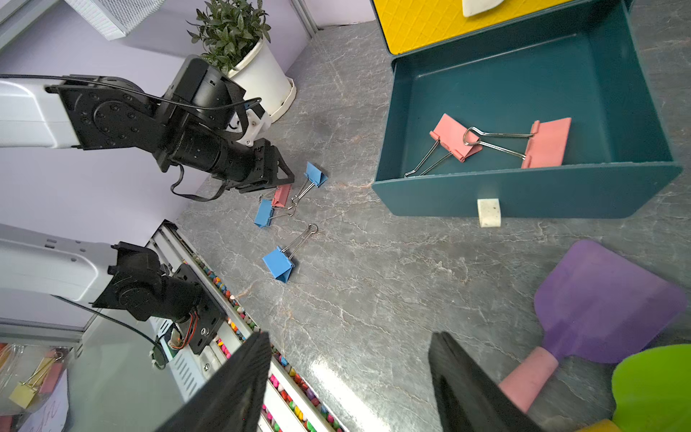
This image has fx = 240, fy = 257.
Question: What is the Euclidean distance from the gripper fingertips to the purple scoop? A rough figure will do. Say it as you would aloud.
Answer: twenty-five centimetres

